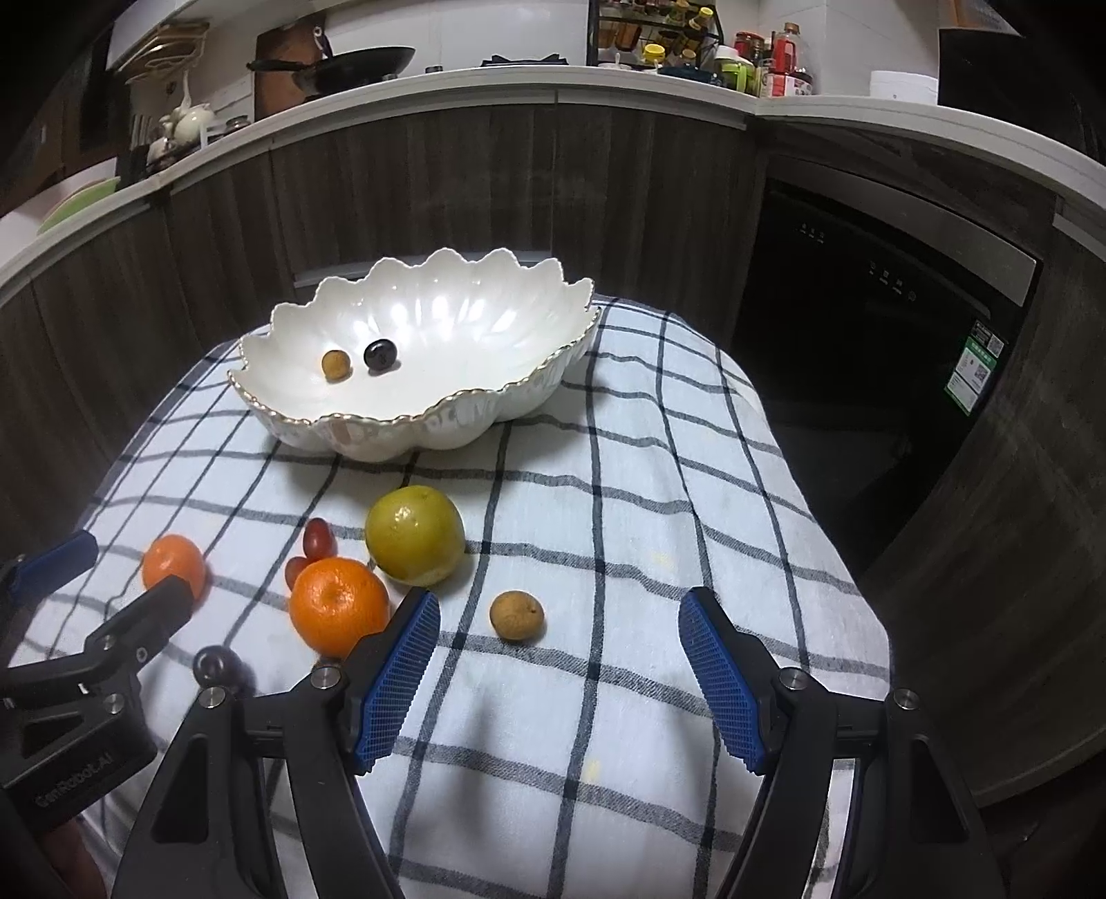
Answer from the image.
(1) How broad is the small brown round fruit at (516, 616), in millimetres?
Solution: 23 millimetres.
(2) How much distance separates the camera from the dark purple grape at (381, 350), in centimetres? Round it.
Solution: 31 centimetres.
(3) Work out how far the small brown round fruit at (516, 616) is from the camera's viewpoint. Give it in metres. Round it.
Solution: 0.17 metres.
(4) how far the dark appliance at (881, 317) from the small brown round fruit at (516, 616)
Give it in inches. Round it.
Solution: 20 inches.
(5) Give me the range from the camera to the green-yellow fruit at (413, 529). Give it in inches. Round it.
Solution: 7 inches.
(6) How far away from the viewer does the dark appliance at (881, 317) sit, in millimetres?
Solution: 373 millimetres.
